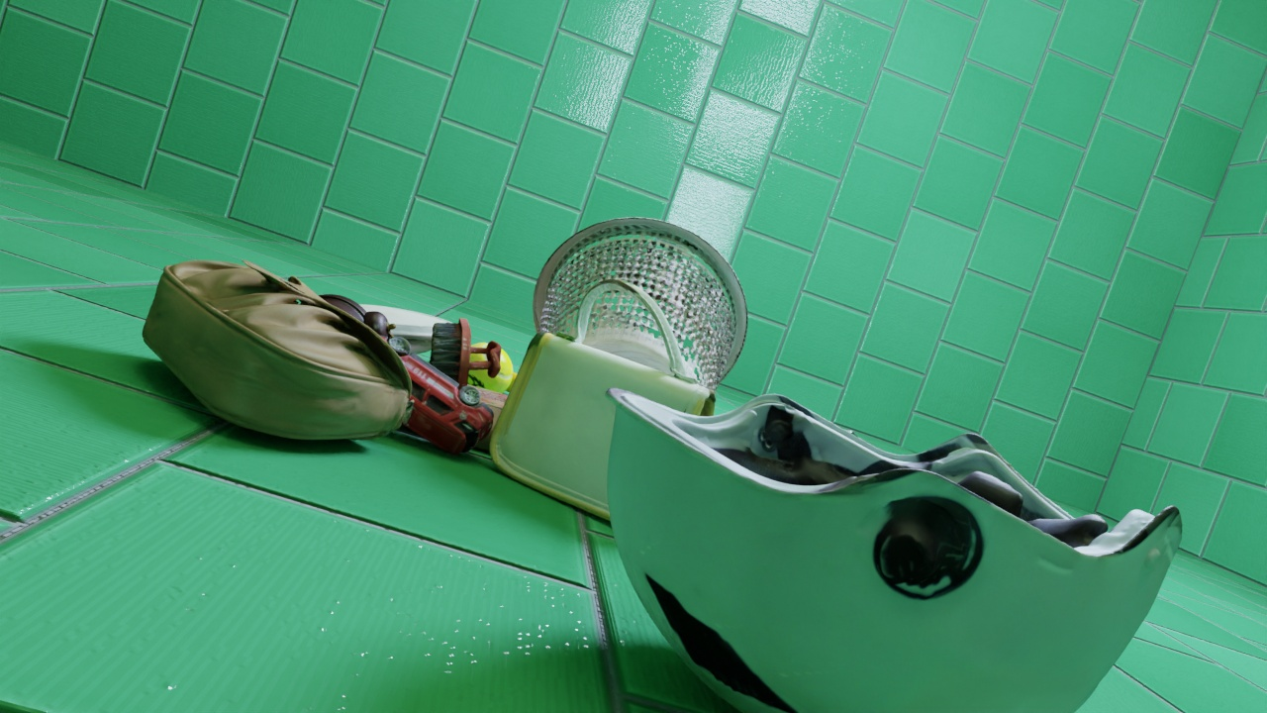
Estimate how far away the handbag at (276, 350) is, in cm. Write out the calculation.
Opposite edges: (146, 315), (409, 403)
Real size ≈ 20.1 cm
Size in the image = √((409 - 146)² + (403 - 315)²) = 277 px
Focal length ≈ 910 px
Depth = focal length · real size / size in the image = 910 · 20.1 / 277 = 66.0 cm
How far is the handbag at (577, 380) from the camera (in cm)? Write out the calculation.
Opposite edges: (661, 306), (499, 470)
Real size ≈ 18.2 cm
Size in the image = √((661 - 499)² + (470 - 306)²) = 231 px
Depth = focal length · real size / size in the image = 910 · 18.2 / 231 = 71.7 cm
